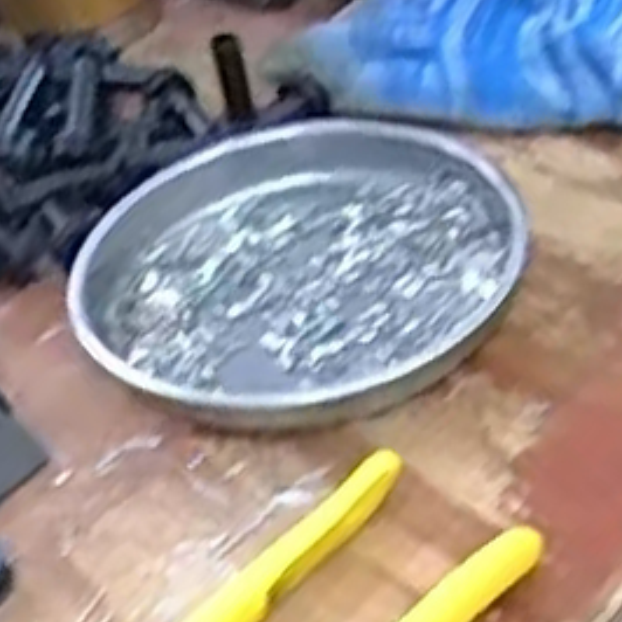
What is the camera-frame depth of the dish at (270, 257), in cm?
43.3
